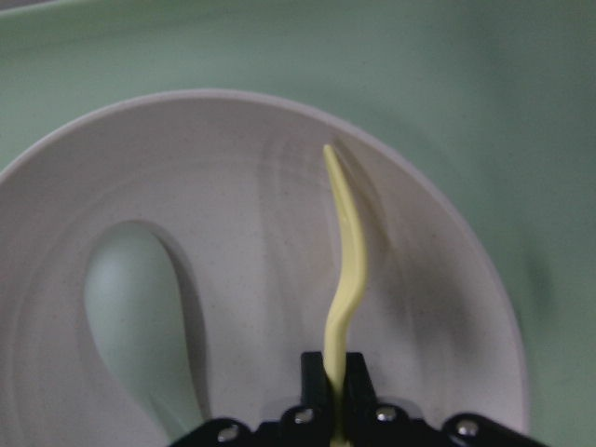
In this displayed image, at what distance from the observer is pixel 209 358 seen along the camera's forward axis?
0.535 ft

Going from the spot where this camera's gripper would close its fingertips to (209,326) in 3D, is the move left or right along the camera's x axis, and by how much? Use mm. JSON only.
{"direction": "left", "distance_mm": 46}

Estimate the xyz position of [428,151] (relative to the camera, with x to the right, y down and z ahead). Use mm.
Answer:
(48, -27, 159)

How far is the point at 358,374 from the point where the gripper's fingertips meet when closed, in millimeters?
24

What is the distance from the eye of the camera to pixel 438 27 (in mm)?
157

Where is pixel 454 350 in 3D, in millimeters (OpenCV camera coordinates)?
(55, 44, 152)

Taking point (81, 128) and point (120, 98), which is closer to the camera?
point (81, 128)

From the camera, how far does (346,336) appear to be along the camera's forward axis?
0.160 meters

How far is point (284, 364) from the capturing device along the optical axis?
0.161 metres

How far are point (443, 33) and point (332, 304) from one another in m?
0.106

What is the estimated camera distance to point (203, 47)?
16.2 centimetres

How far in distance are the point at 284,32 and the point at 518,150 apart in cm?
9.6

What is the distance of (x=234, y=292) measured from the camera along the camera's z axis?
6.36 inches

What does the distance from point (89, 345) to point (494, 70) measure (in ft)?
0.601

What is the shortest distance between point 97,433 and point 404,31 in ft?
0.630

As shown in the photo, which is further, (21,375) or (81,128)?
(21,375)

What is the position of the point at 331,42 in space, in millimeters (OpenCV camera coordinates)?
(12, -68, 160)

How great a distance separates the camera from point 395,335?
15.9cm

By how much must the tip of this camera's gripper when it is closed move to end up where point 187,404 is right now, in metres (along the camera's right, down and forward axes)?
(-0.055, 0.010, 0.004)

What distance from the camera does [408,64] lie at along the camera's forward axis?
0.520 ft

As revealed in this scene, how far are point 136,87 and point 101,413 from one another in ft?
0.414

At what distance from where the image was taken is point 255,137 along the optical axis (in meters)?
0.144

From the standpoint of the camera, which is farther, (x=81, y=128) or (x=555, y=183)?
(x=555, y=183)

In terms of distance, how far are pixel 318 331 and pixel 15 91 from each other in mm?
149
